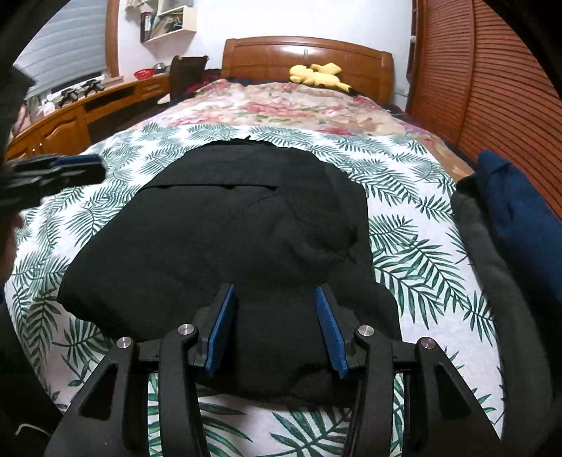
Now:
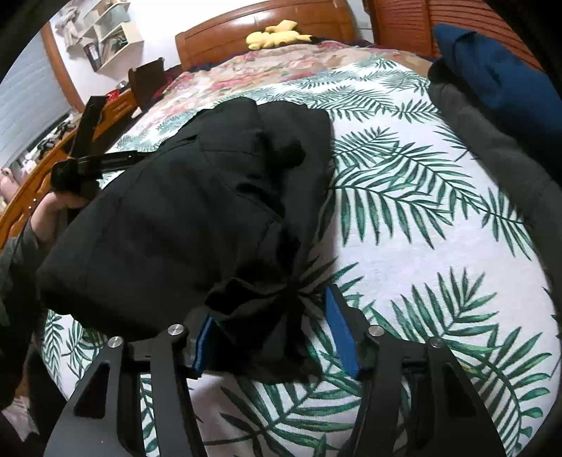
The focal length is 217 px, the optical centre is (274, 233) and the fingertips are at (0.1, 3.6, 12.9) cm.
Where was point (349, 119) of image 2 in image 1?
[380, 200]
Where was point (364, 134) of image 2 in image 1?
[391, 219]
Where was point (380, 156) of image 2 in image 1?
[401, 246]
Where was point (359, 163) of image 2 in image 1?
[386, 248]
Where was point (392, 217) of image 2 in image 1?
[404, 300]
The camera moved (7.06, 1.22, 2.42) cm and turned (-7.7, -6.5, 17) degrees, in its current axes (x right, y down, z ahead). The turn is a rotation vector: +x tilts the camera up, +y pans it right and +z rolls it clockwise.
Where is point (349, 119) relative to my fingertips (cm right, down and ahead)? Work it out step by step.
Match in image 1: (380, 200)
Lens distortion: large, but it mostly cancels out here
Without the rotation = (380, 200) rotated by (7.7, 6.5, -17) degrees = (397, 129)
Parallax in x = 397 − 349 = 48 px
Pixels from centre = 397 − 274 = 123 px
Depth = (focal length × move right − pixels from centre × move ahead) ÷ parallax = (217 × 7.06 − 123 × 2.42) ÷ 48 = (1532.02 − 297.66) ÷ 48 = 1234.36 ÷ 48 = 25.7 cm
Right of the camera ≈ 10.3 cm
Down from the camera ≈ -15.7 cm
Offset = (right, down, depth) − fingertips = (10.3, -15.7, 25.7) − (0.1, 3.6, 12.9) = (10.2, -19.3, 12.8) cm
Between the fingers? no
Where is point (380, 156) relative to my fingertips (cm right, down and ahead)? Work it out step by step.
Match in image 1: (401, 246)
Lens distortion: too large to triangulate
Depth by eye ≈ 18.7 cm
Right of the camera ≈ 10.5 cm
Down from the camera ≈ -7.5 cm
Offset = (right, down, depth) − fingertips = (10.5, -7.5, 18.7) − (0.1, 3.6, 12.9) = (10.4, -11.1, 5.8) cm
Between the fingers? no
